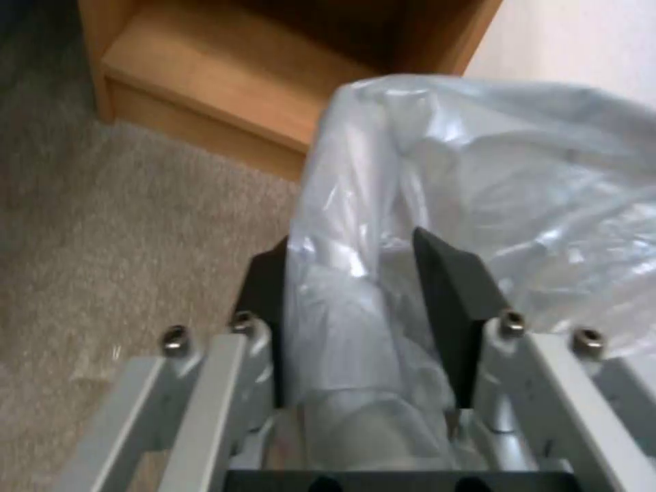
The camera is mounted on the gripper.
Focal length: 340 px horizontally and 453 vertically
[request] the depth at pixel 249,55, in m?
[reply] 0.468 meters
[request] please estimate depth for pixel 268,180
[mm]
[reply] 464 millimeters
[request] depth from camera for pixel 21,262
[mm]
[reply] 324 millimeters
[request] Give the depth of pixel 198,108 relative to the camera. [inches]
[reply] 16.0 inches
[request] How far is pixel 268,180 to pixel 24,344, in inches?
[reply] 11.3 inches
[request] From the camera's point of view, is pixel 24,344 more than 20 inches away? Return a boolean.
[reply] false
